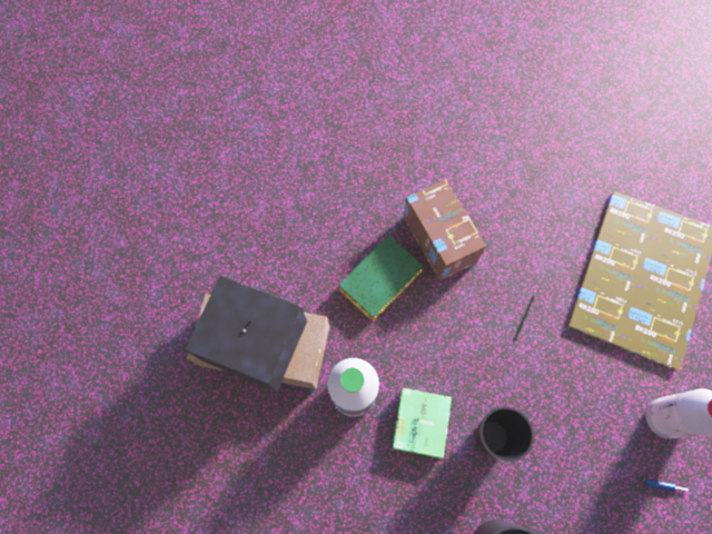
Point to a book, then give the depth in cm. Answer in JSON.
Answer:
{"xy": [644, 280], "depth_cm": 89.8}

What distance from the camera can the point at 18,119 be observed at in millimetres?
1015

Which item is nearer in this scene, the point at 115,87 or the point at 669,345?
the point at 669,345

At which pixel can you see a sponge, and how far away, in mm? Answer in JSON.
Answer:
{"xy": [381, 277], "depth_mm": 887}

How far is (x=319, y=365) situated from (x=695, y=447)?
0.536 meters

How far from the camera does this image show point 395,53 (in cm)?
105.1

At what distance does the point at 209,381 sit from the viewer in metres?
0.865

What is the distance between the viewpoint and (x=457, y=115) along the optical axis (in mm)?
1008

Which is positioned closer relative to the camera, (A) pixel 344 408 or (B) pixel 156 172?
(A) pixel 344 408

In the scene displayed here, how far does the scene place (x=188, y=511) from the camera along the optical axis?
31.76 inches

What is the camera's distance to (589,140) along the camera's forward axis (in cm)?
99.0

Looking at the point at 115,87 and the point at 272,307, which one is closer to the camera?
the point at 272,307

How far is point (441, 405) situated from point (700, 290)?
42.9 centimetres

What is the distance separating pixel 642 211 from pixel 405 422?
19.64 inches

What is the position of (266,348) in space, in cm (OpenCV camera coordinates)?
(-11.3, 10.3, 73.3)

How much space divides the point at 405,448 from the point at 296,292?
28.4 cm

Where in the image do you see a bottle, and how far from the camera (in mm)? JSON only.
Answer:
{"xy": [691, 414], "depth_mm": 740}

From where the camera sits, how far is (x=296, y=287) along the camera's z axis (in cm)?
91.1

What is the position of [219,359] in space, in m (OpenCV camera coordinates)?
(-0.171, 0.117, 0.729)

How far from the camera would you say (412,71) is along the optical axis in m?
1.038
